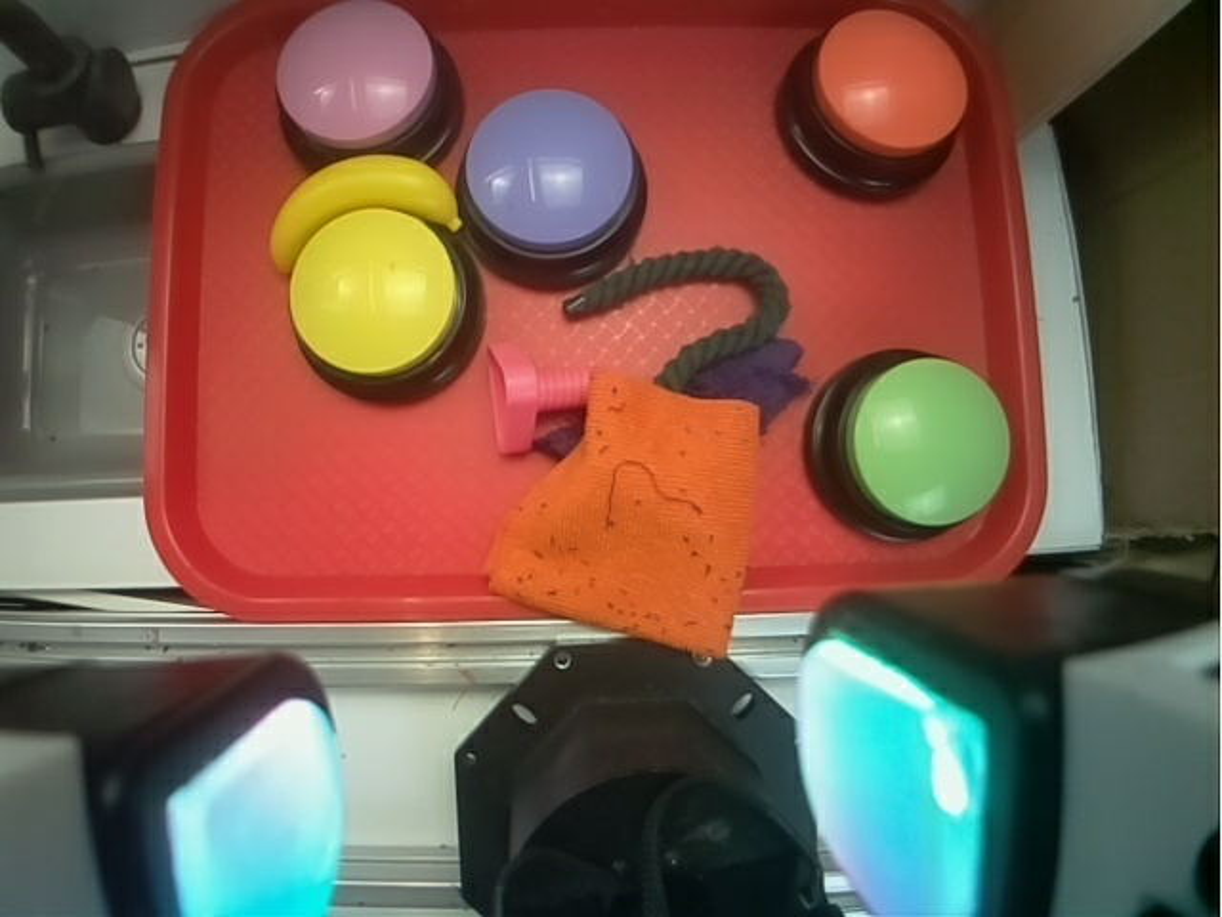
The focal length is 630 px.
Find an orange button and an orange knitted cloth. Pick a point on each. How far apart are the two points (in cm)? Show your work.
Orange button: at (886, 79), depth ≈ 25.1 cm
Orange knitted cloth: at (629, 505), depth ≈ 24.1 cm
Gap in the image plane ≈ 20.8 cm
Depth gap = 25.1 − 24.1 = 1.0 cm
Straight-line distance = √(gap in the image plane² + depth gap²) = √(20.8² + 1.0²) = 20.8 cm
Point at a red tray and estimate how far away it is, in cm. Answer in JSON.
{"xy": [212, 497], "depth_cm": 27.3}
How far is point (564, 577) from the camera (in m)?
0.253
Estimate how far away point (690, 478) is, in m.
0.241
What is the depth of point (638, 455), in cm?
24.0
